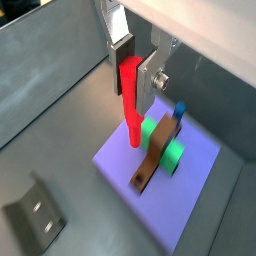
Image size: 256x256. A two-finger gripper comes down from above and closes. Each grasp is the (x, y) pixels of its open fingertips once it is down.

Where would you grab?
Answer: [[149, 132], [183, 163]]

